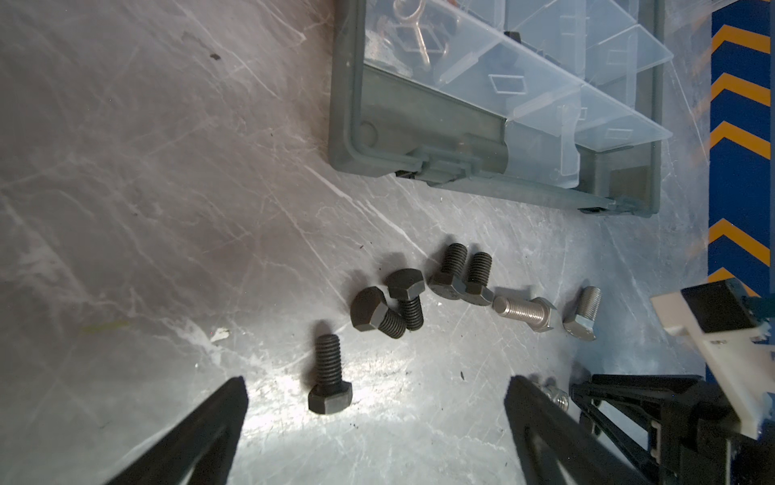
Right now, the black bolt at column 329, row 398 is 6 centimetres from the gripper tips.
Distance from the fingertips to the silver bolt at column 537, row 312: 18 centimetres.
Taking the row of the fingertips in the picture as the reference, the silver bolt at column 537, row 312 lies above it.
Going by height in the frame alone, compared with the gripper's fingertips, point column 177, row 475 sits lower.
